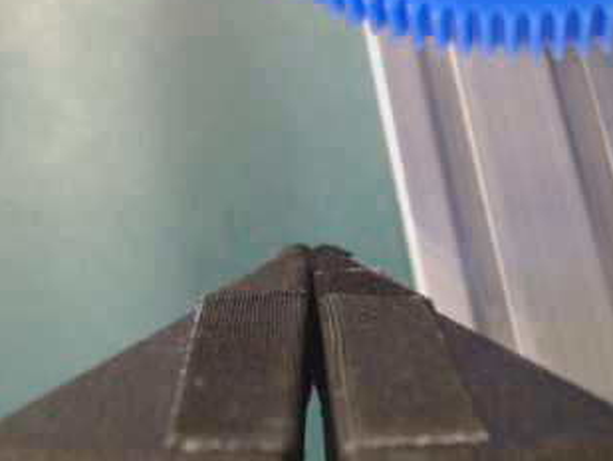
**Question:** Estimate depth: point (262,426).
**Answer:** Its depth is about 10.2 cm.

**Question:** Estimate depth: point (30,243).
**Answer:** Its depth is about 34.0 cm.

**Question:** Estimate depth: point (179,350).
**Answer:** Its depth is about 11.6 cm.

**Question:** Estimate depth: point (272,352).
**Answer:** Its depth is about 11.7 cm.

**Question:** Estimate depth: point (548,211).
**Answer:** Its depth is about 29.9 cm.

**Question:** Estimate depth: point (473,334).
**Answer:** Its depth is about 12.1 cm.

